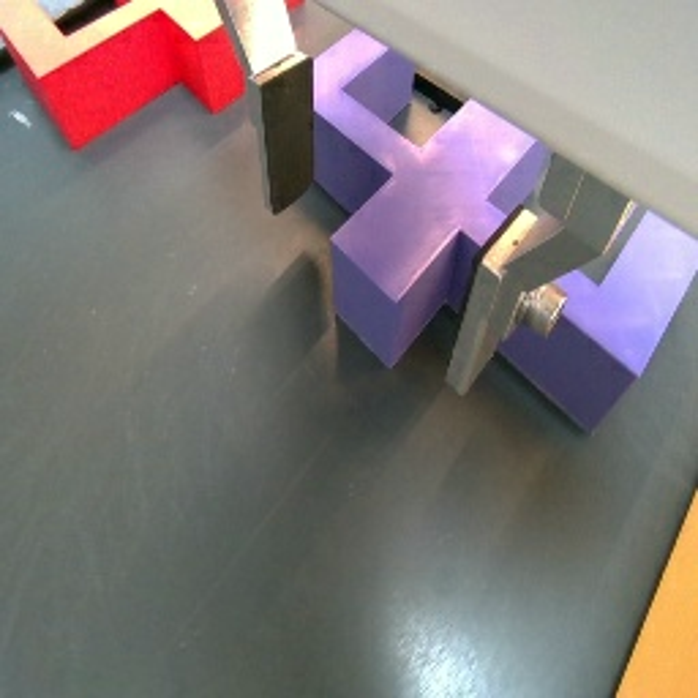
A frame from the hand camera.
<question>Is the worktop @ 246,522 nearer than 70 mm to the camera or not?
A) No B) Yes</question>
<answer>A</answer>
<question>Please tell me the depth of the spot at pixel 593,628 as seen from the camera.
A) 30 mm B) 122 mm C) 60 mm D) 246 mm</question>
<answer>B</answer>
<question>Report the depth value at the spot at pixel 563,350.
A) 80 mm B) 402 mm C) 235 mm D) 137 mm</question>
<answer>D</answer>
<question>Can you tell how far the spot at pixel 167,342 is from the camera?
A) 76 mm B) 166 mm</question>
<answer>B</answer>
<question>What's the distance to the spot at pixel 72,557 from the camera position?
A) 507 mm B) 68 mm C) 260 mm D) 133 mm</question>
<answer>D</answer>
<question>Does the camera see the spot at pixel 94,533 at a greater distance than the spot at pixel 505,186?
A) No B) Yes</question>
<answer>A</answer>
